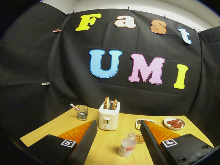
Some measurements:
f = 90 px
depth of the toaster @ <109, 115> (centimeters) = 47.4
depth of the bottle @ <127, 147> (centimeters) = 23.4
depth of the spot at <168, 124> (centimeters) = 51.9
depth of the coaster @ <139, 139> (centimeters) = 40.0
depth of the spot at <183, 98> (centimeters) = 77.7
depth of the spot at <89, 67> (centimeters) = 84.5
